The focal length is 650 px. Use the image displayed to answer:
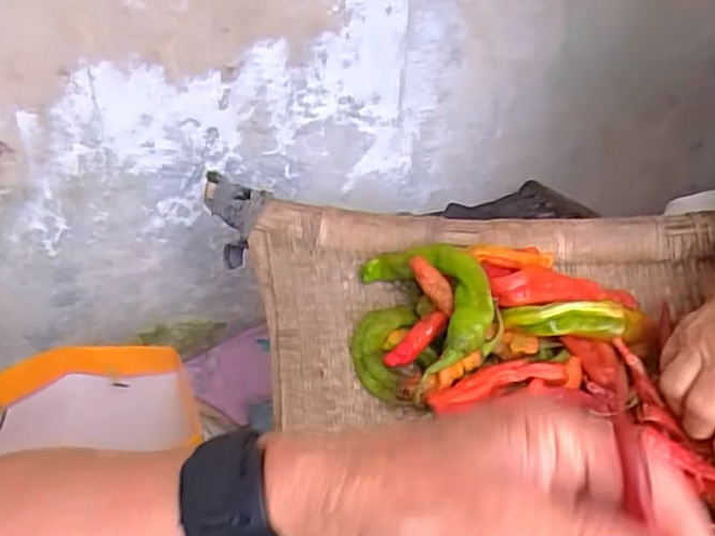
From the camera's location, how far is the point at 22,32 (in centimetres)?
62.5

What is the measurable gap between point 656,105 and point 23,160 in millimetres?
929

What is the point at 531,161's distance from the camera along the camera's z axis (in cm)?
97.6

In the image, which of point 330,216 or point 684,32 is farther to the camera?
point 684,32

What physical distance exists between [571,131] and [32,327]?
0.77 meters

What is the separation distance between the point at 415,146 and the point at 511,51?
16.9cm

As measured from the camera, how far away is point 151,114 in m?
0.72

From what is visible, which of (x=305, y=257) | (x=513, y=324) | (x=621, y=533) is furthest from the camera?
(x=305, y=257)

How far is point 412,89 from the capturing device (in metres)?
0.84

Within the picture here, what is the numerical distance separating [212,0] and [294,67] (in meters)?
0.13

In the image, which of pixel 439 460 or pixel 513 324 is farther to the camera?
pixel 513 324

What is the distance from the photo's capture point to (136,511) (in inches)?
9.70

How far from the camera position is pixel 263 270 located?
0.60 meters

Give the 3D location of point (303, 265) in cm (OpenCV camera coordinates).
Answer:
(-4.9, -0.2, 58.3)

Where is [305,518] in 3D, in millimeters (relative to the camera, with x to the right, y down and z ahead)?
(-19, 90, 233)

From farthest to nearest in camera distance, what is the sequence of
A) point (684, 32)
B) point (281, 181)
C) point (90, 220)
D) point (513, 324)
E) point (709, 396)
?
point (684, 32)
point (281, 181)
point (90, 220)
point (513, 324)
point (709, 396)

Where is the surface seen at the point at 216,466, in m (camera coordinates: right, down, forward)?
(-0.053, 0.074, 0.242)

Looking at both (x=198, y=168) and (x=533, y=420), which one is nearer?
(x=533, y=420)

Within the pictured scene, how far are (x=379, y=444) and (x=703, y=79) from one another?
107.6cm

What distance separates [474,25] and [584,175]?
0.36 m

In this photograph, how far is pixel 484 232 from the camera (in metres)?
0.56

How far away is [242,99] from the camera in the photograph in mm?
760

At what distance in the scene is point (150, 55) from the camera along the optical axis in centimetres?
70.5
